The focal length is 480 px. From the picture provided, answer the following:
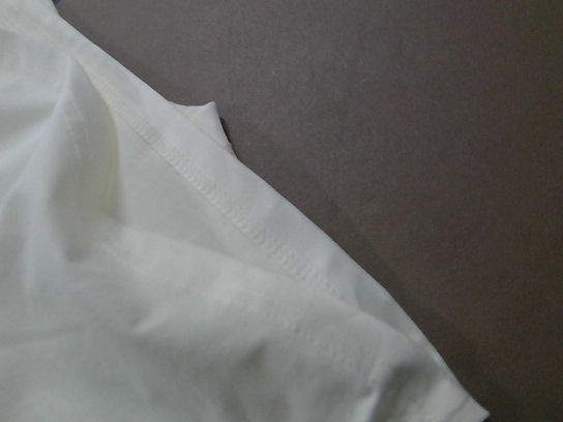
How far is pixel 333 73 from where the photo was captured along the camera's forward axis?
198 mm

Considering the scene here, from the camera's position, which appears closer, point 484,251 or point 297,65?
point 484,251

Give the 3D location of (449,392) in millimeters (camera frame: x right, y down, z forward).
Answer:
(50, 55, 146)

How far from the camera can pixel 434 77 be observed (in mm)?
185

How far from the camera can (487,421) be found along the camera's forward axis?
0.481 feet

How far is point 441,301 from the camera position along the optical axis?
0.526 ft

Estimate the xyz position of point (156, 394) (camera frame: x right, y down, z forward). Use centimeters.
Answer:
(-4.3, 6.3, 16.5)

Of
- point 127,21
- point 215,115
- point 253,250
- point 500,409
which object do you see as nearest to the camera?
point 500,409

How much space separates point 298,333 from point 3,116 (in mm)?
189

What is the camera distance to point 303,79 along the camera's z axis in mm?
201

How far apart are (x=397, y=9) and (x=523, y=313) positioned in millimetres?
128

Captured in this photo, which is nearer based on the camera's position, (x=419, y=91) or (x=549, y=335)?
(x=549, y=335)

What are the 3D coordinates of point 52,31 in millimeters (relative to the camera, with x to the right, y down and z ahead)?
(-120, -94, 246)

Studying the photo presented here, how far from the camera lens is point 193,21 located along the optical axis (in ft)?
0.748

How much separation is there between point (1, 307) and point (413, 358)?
0.512 feet

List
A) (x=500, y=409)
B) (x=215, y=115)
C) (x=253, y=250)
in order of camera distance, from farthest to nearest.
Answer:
(x=215, y=115) → (x=253, y=250) → (x=500, y=409)

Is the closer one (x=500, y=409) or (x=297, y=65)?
(x=500, y=409)

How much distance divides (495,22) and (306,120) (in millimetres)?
81

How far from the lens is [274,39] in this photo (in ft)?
0.694

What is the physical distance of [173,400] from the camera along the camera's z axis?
0.534 feet

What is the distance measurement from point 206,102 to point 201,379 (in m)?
0.117

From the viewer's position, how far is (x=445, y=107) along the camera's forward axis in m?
0.180

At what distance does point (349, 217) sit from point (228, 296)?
0.053m
